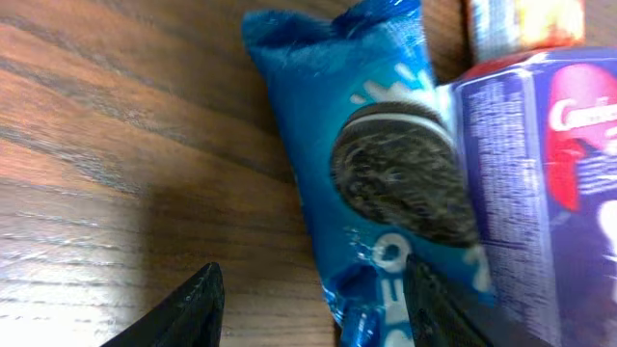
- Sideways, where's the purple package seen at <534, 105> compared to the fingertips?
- Right: 6.5 centimetres
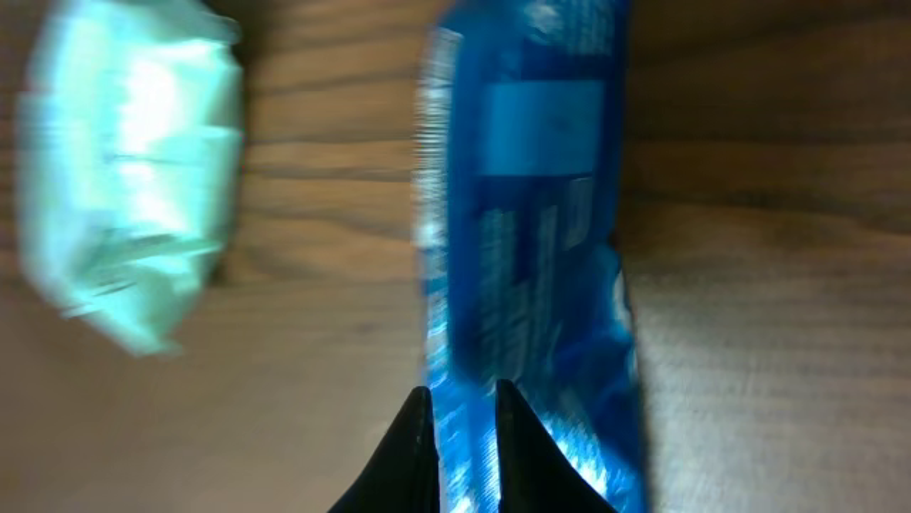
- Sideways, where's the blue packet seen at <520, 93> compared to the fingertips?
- Right: 1.3 centimetres
